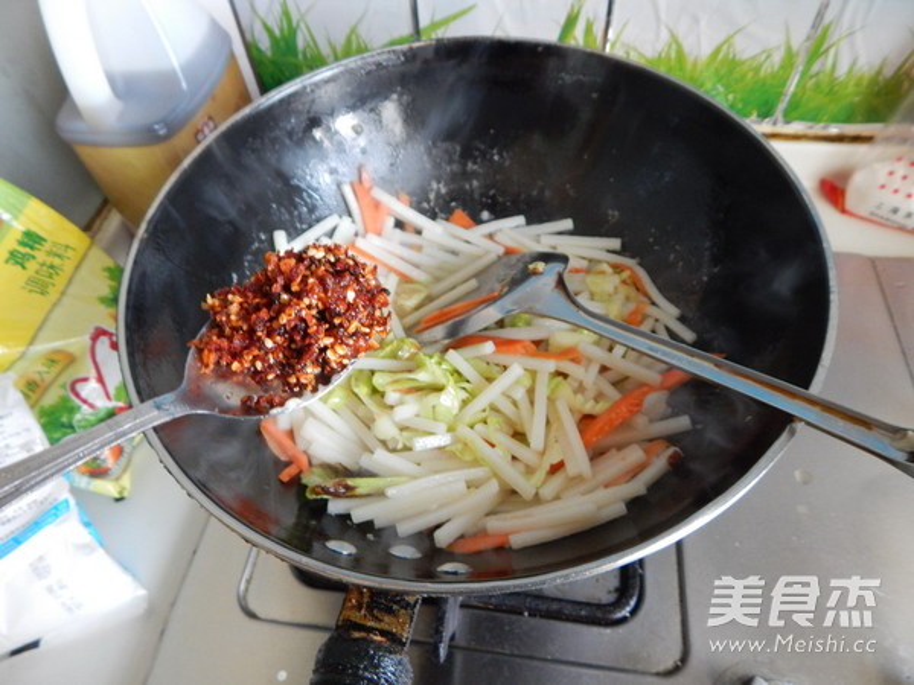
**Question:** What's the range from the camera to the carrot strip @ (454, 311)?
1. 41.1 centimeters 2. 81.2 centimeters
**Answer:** 1

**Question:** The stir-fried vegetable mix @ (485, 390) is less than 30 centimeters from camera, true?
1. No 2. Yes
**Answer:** 1

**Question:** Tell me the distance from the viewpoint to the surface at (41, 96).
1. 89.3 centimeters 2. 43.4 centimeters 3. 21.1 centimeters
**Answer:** 2

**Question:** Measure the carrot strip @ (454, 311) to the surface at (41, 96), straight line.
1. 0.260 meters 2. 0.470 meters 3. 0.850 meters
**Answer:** 1

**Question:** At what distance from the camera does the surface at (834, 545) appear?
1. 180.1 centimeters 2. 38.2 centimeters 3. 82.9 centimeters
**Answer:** 2

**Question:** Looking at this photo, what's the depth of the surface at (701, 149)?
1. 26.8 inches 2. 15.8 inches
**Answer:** 2

